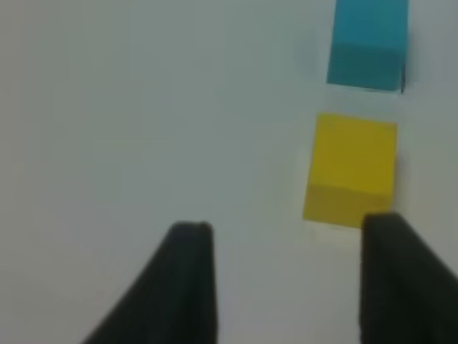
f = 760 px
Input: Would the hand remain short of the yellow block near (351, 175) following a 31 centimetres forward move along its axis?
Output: No
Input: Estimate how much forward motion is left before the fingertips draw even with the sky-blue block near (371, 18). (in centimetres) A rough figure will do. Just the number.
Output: 30
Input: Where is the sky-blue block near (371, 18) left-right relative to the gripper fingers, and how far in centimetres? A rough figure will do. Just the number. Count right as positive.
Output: +6
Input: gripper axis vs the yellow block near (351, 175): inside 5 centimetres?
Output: No
